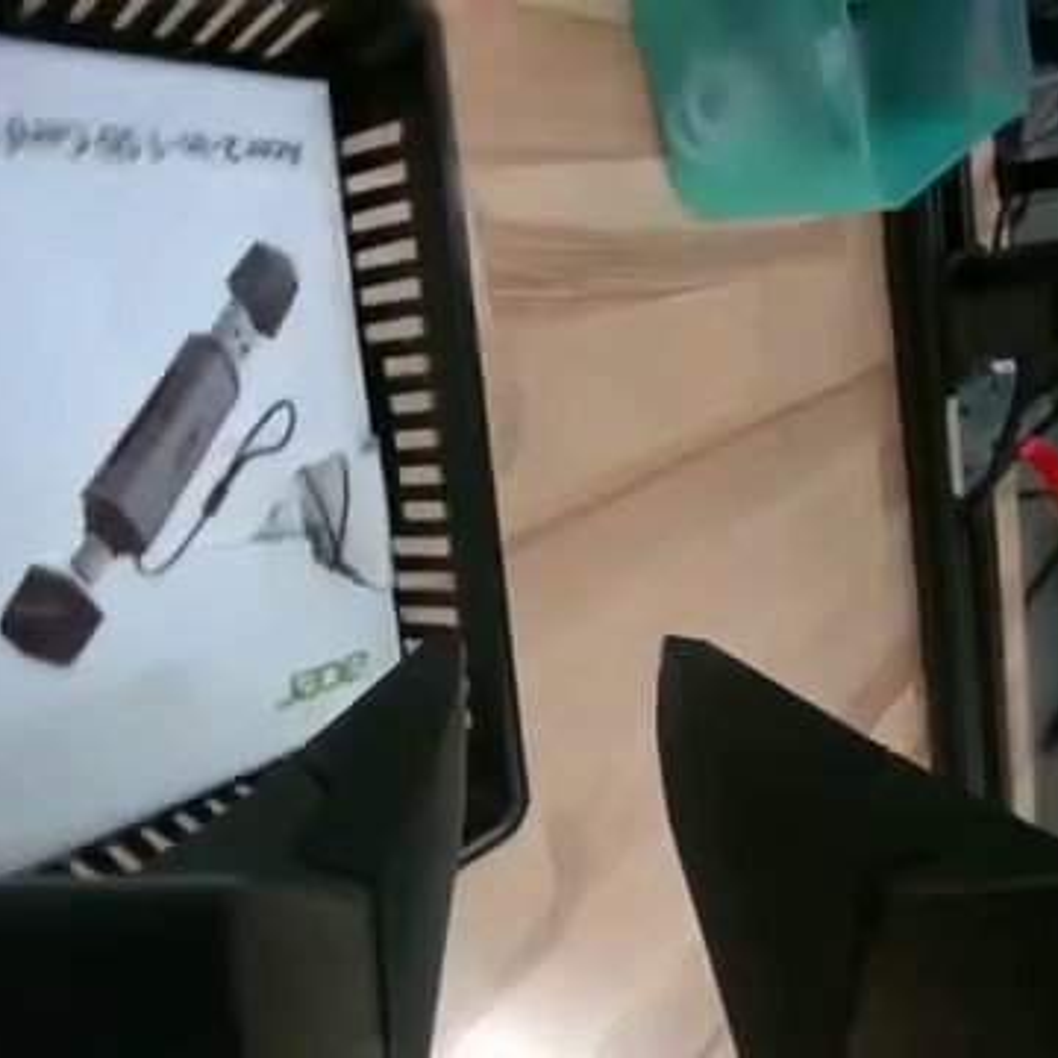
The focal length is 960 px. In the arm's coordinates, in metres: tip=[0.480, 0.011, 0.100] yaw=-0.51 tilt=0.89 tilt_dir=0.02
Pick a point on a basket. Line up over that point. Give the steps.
Basket: pixel (360, 45)
Spot straight below the gripper: (230, 644)
Offset right in the image ≈ 0.014 m
Offset up in the image ≈ 0.103 m
Image right, in the arm's axes = (cos(yaw), sin(yaw)) = (cos(-0.51), sin(-0.51)) = (0.873, -0.488)
Image up, in the arm's axes = (-sin(yaw), cos(yaw)) = (0.488, 0.873)
Move = offset right × image right + offset up × image up = 0.014 × (0.873, -0.488) + 0.103 × (0.488, 0.873) = (0.062, 0.083) m
Target = tip + move = (0.480, 0.011) + (0.062, 0.083) = (0.542, 0.094) m
Distance to move = √(0.062² + 0.083²) = 0.104 m
Lined up to begin with (within 0.02 m)? 0.104 ≥ 0.02, so no
